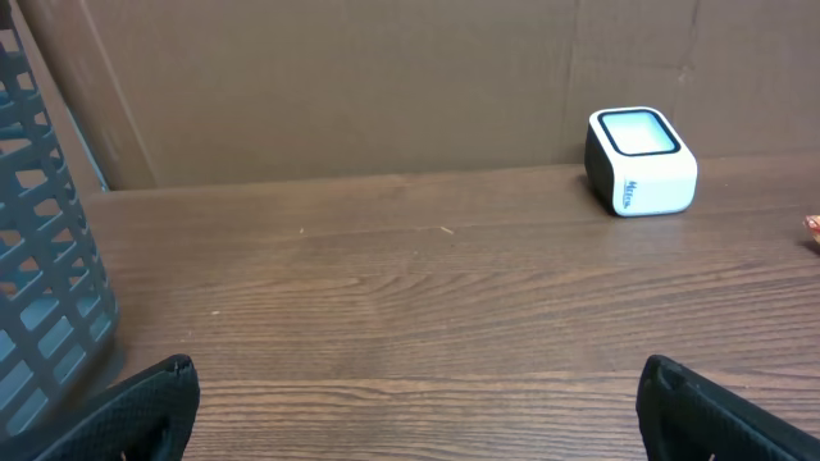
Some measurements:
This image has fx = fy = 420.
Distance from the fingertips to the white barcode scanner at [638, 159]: 44 cm.
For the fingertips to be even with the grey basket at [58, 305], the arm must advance 15 cm.
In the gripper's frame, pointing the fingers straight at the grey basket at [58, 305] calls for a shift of 23 cm to the left and 9 cm down.
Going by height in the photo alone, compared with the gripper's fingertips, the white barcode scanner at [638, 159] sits higher.
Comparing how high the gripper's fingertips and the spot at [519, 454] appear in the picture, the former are higher.
